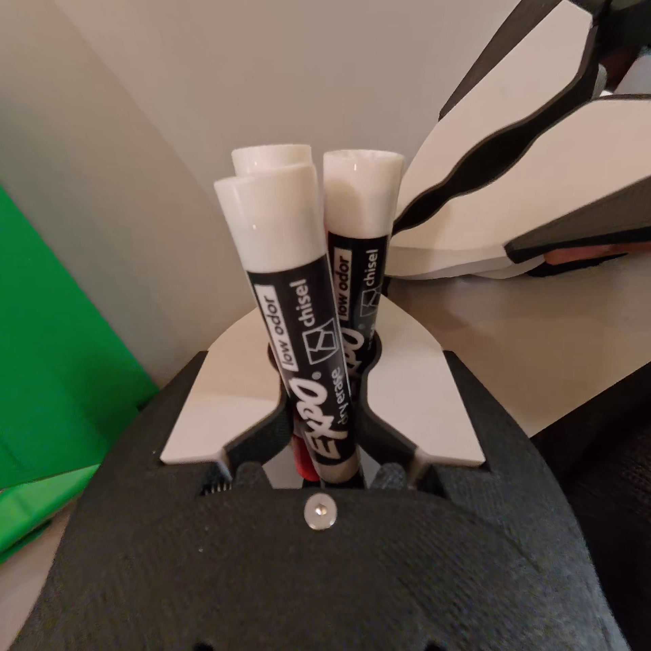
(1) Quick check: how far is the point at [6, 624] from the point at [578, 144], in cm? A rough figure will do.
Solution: Around 31 centimeters.
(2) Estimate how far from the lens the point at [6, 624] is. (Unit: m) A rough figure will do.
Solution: Roughly 0.14 meters.
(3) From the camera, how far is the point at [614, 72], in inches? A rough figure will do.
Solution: 4 inches or so.
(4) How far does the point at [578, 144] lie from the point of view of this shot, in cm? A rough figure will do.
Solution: About 7 centimeters from the camera.
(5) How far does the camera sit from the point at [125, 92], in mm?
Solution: About 144 millimeters.
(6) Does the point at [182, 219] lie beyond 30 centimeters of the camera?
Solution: No.
